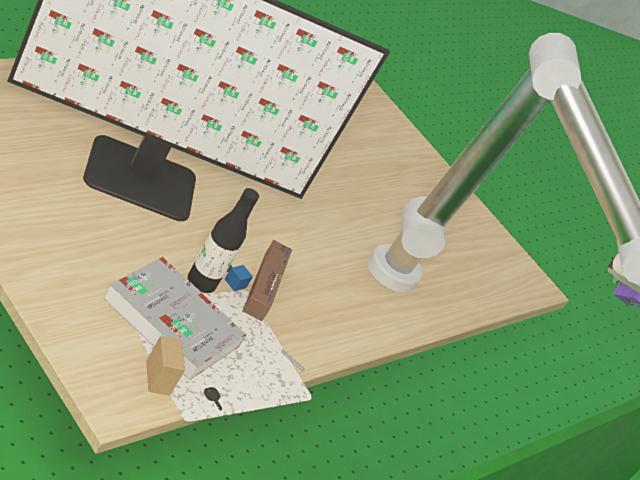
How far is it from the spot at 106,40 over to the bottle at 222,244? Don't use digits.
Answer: forty-three centimetres
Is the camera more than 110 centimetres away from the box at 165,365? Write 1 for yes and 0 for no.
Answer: 1
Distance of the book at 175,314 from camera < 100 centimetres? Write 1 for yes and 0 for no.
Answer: 0
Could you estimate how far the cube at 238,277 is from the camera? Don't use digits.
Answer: two hundred thirty-six centimetres
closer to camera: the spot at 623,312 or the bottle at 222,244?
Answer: the bottle at 222,244
